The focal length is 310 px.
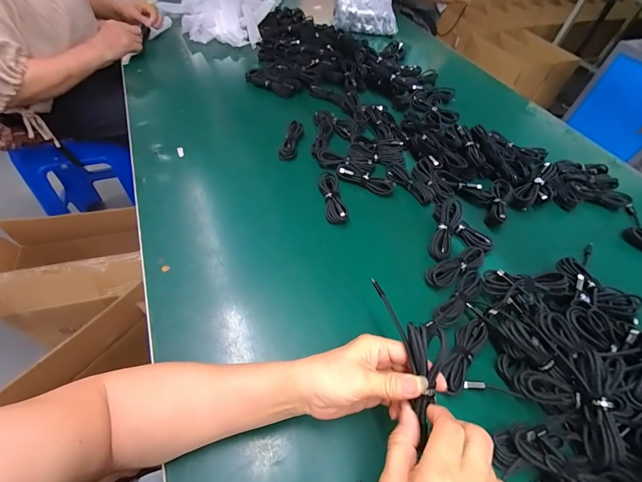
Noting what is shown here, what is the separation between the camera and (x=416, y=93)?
0.79m

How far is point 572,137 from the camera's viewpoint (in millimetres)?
749

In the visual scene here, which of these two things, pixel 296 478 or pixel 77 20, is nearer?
pixel 296 478

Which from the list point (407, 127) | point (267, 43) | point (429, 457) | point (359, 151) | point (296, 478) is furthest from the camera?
point (267, 43)

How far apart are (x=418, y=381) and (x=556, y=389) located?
213mm

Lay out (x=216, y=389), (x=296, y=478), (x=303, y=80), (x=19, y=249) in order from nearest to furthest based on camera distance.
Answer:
(x=216, y=389)
(x=296, y=478)
(x=303, y=80)
(x=19, y=249)

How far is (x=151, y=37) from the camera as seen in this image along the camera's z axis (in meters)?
0.87

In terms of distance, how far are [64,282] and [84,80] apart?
52.0 cm

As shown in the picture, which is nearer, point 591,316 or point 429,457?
point 429,457

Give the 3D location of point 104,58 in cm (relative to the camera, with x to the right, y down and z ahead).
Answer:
(-53.9, -45.3, 76.4)

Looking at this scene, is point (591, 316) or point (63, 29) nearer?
point (591, 316)

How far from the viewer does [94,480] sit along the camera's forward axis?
0.26 m

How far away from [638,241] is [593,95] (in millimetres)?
1811

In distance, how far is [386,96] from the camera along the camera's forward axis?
78.2 centimetres

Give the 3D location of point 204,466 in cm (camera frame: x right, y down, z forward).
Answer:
(-11.6, 22.3, 30.5)

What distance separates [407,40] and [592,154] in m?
0.87

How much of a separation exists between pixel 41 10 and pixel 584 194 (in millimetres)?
1228

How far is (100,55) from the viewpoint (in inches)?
29.46

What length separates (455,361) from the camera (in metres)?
0.38

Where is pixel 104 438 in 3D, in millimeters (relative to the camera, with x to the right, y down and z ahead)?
(-184, 167, 261)

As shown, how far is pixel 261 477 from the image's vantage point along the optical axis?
307 mm

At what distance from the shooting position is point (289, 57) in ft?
2.74

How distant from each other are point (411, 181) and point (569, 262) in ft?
0.91
